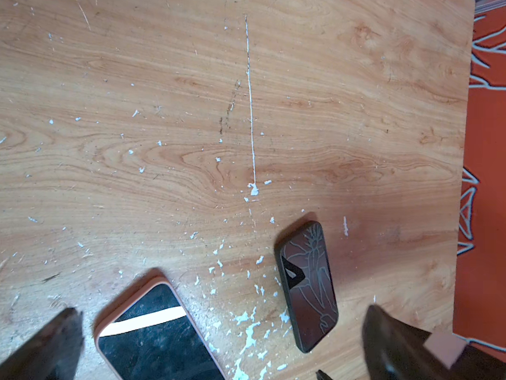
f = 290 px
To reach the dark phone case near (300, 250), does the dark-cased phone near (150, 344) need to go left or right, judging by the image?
Right
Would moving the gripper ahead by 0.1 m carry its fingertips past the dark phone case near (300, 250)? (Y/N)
N
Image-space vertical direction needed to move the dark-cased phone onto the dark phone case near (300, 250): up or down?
Up
